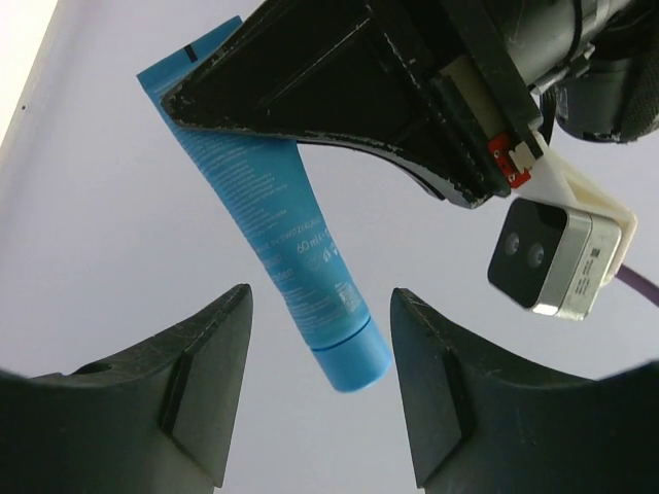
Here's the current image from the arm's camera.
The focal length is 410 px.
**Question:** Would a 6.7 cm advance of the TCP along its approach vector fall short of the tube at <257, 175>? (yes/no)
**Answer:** No

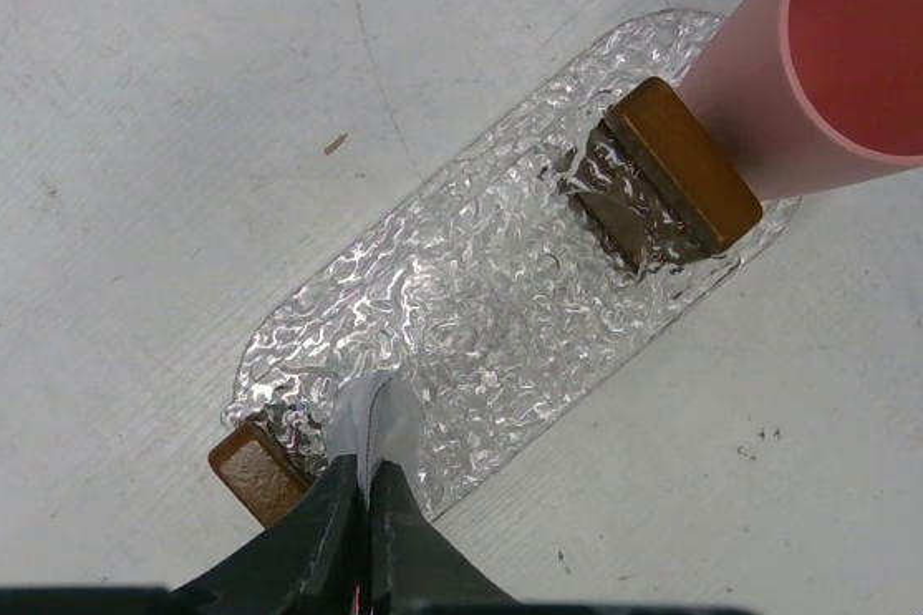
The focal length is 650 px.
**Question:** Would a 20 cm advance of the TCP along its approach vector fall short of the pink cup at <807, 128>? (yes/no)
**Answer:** No

